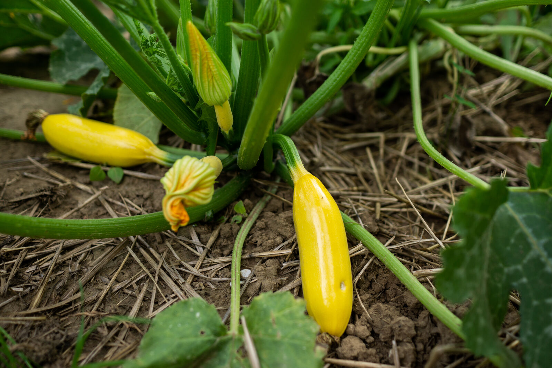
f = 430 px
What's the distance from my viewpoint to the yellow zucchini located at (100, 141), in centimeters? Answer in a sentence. Along the camera's viewing axis, the yellow zucchini located at (100, 141) is 49.6cm out.
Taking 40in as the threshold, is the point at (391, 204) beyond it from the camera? no
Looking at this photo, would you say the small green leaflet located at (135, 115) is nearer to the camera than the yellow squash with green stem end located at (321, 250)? no
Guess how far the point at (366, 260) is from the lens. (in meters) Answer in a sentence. From the viewpoint of this photo, the point at (366, 260) is 0.414m away.
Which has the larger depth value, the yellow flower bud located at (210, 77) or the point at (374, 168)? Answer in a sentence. Of the yellow flower bud located at (210, 77) and the point at (374, 168), the one sitting further away is the point at (374, 168).
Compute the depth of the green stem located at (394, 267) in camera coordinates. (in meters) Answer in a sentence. Relative to the camera, the green stem located at (394, 267) sits at a depth of 0.369m.
